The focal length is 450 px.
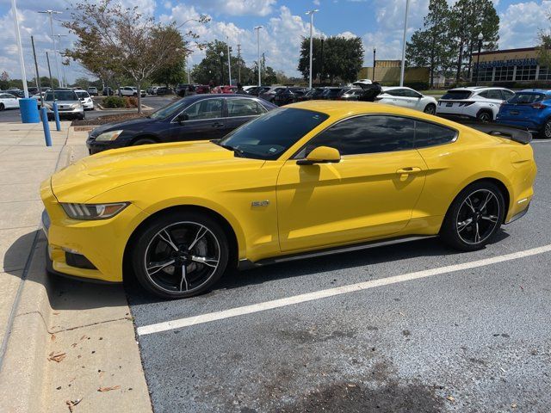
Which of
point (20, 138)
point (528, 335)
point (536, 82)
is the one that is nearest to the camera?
point (528, 335)

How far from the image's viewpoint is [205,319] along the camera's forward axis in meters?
3.34

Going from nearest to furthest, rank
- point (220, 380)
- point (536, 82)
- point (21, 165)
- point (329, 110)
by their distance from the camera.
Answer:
point (220, 380)
point (329, 110)
point (21, 165)
point (536, 82)

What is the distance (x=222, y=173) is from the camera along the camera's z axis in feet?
11.5

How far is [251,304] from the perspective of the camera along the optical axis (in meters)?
3.58

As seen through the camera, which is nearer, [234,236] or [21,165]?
[234,236]

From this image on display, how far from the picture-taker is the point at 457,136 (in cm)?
450

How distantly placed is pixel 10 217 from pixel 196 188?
3.24 m

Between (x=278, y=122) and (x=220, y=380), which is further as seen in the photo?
(x=278, y=122)

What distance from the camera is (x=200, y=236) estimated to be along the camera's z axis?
3512mm

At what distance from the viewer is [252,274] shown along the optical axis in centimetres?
412

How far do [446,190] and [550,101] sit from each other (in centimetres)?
1245

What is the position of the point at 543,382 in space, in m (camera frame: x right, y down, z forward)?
(1.60, 1.05, 2.66)

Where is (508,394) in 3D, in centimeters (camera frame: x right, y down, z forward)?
(134, 108, 257)

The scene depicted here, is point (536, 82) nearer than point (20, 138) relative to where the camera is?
No

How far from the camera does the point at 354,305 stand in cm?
358

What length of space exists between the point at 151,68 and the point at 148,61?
1.39 ft

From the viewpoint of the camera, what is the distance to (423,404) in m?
2.48

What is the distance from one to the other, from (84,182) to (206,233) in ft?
3.28

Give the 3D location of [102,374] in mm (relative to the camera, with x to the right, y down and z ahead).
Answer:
(-1052, 1021, 2703)

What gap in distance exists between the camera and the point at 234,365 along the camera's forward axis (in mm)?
2820

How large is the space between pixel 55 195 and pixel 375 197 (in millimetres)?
2641

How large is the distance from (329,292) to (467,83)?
234 feet
